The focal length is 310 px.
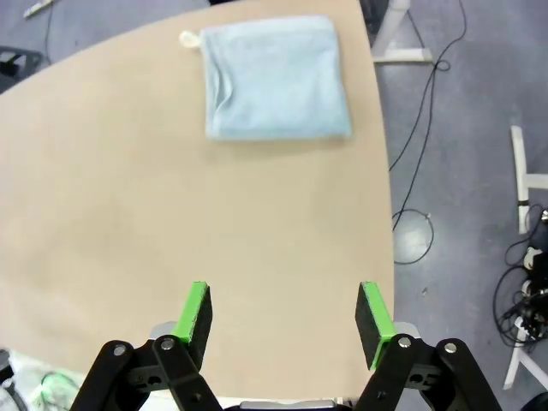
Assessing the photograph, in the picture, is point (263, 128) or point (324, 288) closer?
point (263, 128)

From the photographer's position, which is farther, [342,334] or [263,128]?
[342,334]

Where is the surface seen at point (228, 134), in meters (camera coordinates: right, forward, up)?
(-0.057, 0.363, 0.094)

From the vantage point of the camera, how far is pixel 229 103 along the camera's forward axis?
0.36 metres

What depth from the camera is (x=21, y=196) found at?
1.475 feet

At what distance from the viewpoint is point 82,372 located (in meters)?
0.47

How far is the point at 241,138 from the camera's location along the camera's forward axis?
368mm

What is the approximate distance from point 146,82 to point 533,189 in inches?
62.25

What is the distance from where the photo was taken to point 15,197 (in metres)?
0.45

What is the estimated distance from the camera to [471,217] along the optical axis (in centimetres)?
117.6

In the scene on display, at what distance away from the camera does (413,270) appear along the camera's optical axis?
4.056 feet

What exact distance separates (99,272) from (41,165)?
224mm

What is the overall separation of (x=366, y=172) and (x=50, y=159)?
50.5cm

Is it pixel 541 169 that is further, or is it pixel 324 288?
pixel 541 169

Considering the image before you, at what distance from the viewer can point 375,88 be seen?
1.181 ft

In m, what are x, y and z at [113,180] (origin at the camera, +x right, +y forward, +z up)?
(-0.241, 0.418, 0.047)

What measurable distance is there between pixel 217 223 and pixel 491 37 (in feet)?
5.11
